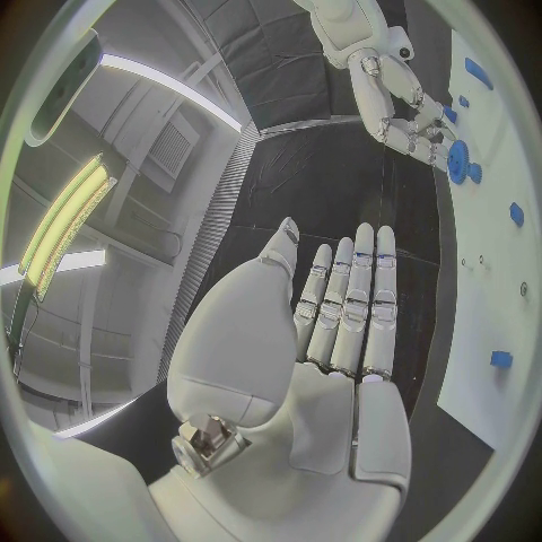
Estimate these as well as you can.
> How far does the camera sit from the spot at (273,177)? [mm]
1048
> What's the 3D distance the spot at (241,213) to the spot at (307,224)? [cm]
58.2
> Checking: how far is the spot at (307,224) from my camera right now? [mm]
824
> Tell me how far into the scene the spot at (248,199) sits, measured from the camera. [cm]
114.7
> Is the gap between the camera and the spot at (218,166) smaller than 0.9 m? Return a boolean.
False
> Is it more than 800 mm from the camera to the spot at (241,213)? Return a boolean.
True
